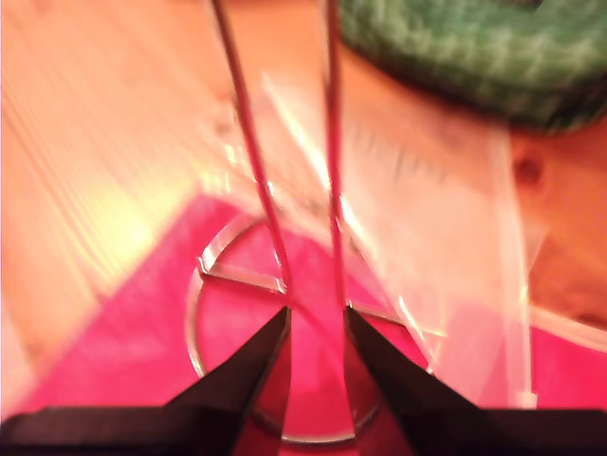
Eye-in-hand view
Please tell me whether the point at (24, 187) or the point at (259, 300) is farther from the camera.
point at (24, 187)

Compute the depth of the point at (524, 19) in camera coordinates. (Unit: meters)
0.278

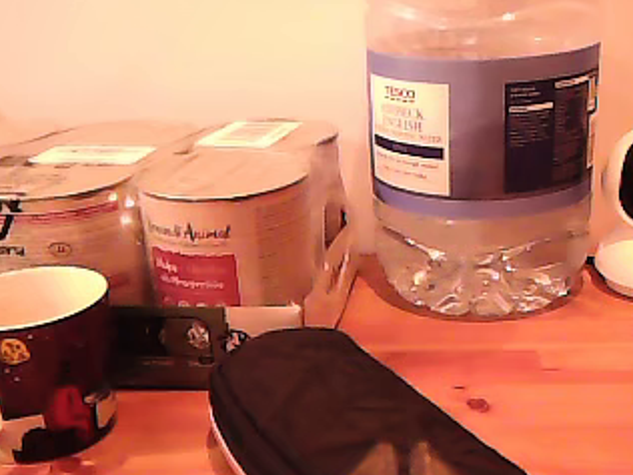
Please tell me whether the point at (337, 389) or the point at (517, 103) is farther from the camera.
point at (517, 103)

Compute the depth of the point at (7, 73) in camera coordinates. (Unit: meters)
0.718

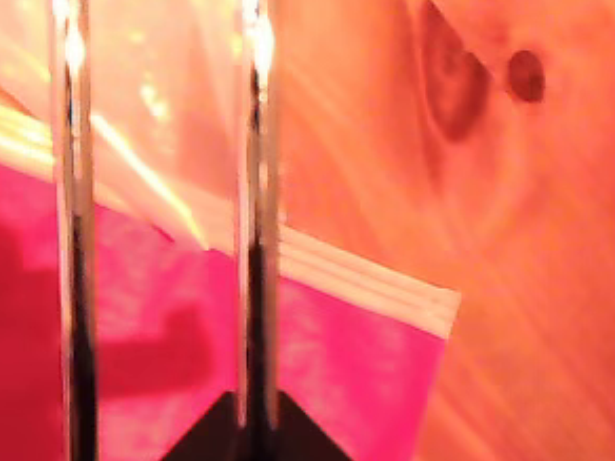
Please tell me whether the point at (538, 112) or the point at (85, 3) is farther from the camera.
point at (538, 112)

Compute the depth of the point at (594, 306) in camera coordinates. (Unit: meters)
0.284

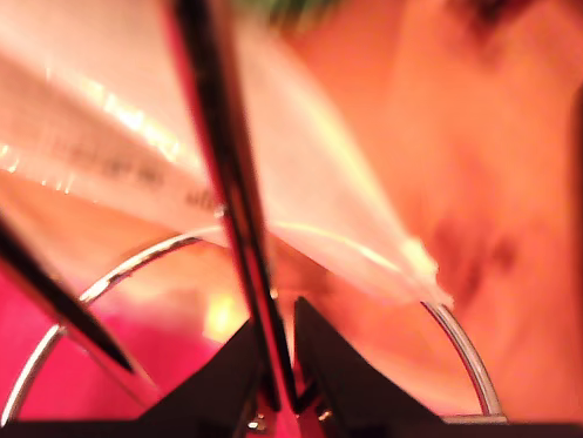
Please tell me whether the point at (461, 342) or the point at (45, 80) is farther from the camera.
point at (461, 342)

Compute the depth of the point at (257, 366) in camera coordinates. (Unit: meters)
0.095

